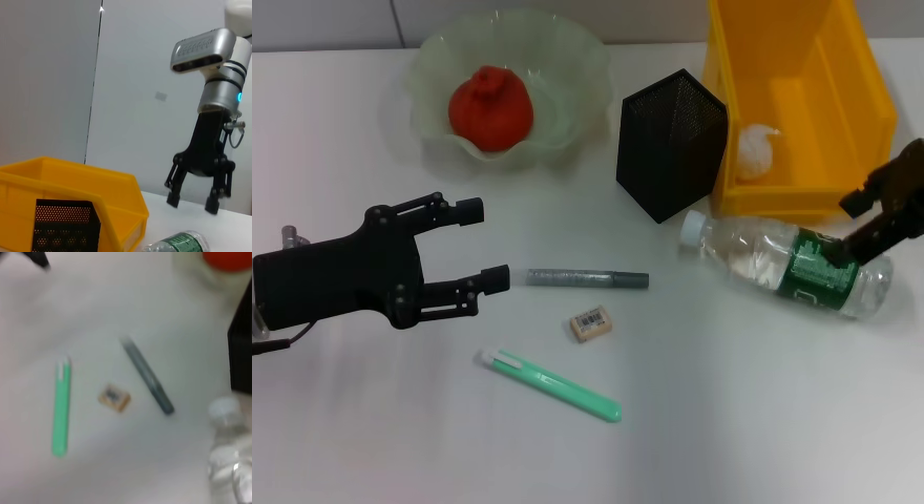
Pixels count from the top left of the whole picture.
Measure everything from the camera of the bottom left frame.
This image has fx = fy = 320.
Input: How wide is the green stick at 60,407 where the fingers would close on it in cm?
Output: 2 cm
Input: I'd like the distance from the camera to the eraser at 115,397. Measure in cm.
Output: 35 cm
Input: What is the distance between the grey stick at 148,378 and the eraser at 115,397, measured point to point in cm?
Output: 4 cm
